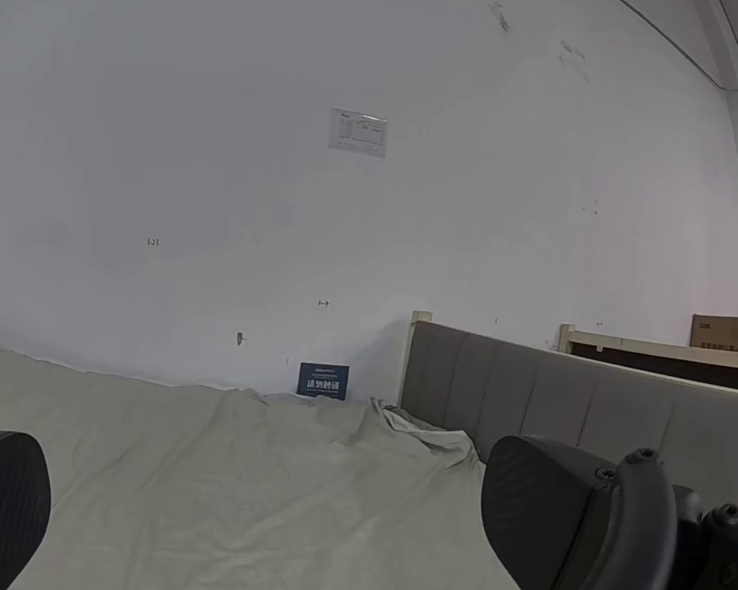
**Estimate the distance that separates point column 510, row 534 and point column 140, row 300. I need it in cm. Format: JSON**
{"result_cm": 130.6}

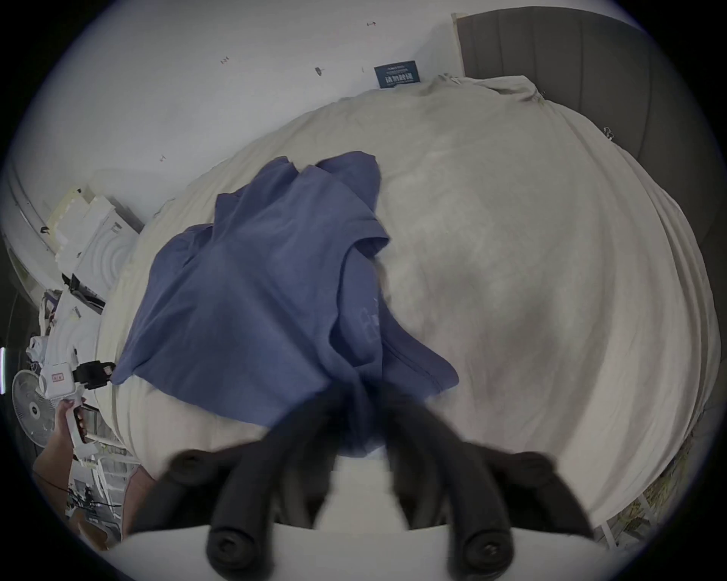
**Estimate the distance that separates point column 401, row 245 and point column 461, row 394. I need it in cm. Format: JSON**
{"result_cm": 12.3}

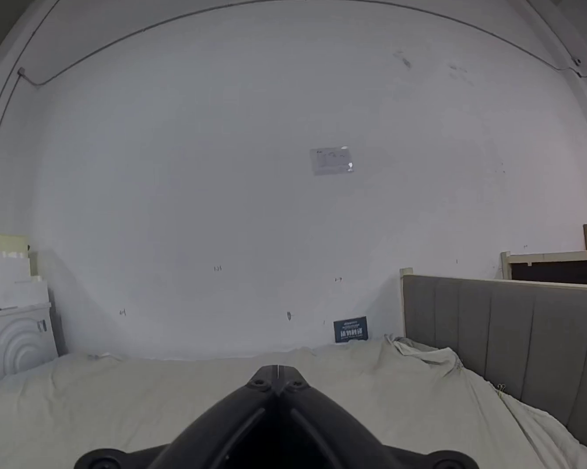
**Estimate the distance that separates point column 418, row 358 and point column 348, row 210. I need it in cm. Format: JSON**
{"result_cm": 80.0}

